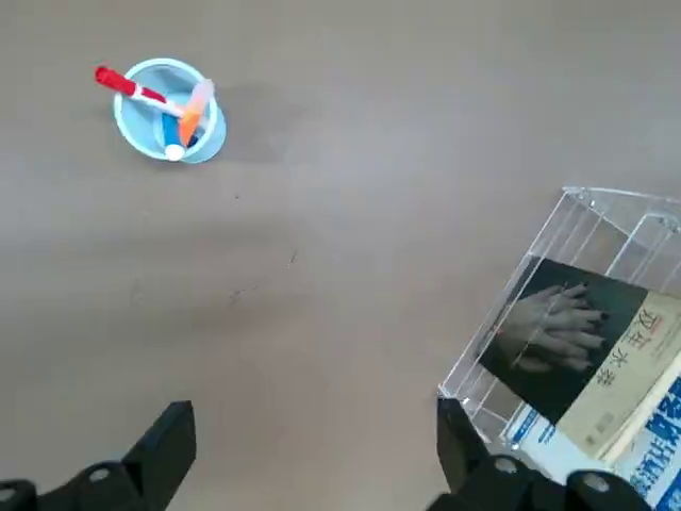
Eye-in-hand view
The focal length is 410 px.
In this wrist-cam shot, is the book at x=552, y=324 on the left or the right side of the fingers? Going by the photo, right.
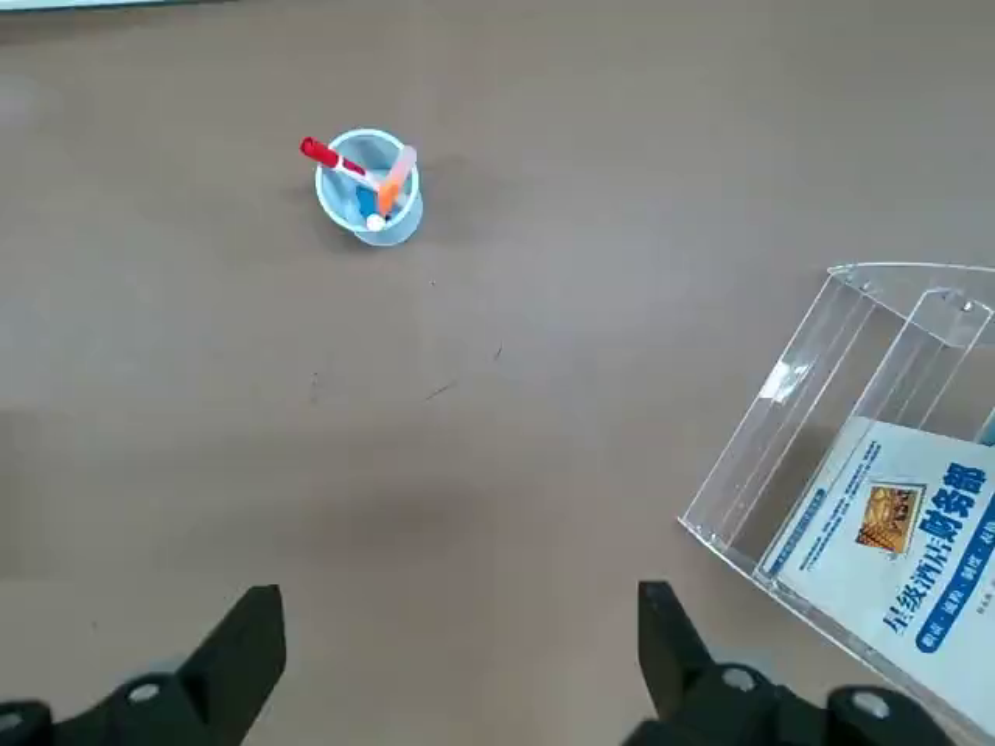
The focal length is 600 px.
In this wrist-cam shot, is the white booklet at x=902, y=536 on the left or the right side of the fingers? Going by the photo, right.
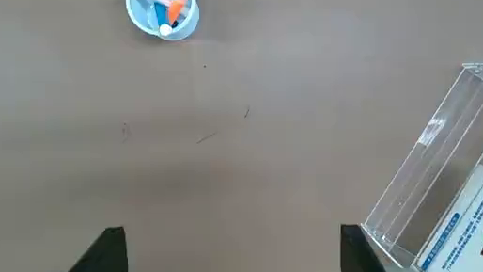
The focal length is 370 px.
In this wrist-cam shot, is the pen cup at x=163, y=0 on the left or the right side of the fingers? Going by the photo, left.
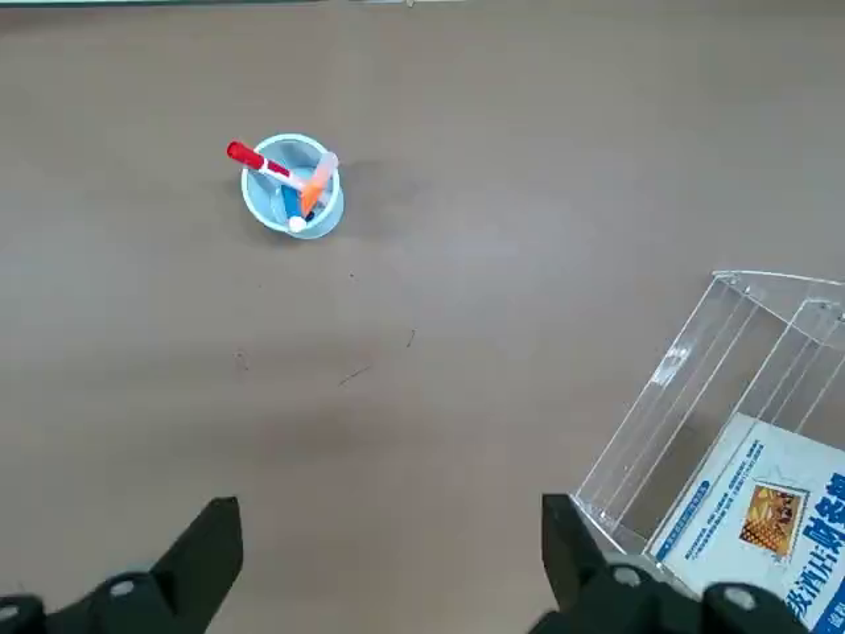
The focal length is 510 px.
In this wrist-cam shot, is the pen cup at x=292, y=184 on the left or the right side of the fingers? Going by the photo, left.
